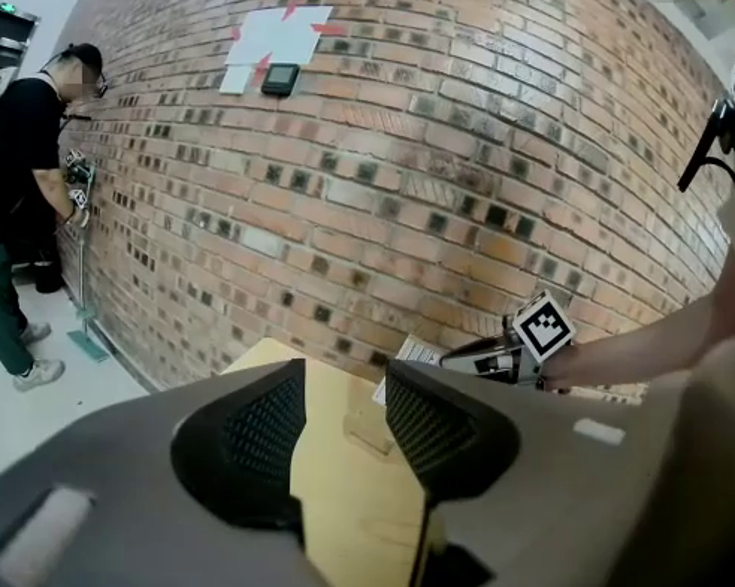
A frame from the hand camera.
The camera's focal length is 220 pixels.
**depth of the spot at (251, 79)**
389 mm

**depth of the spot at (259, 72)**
381 mm

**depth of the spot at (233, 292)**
586 mm

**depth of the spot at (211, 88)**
400 mm

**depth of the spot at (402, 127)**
410 mm

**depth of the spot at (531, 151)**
392 mm

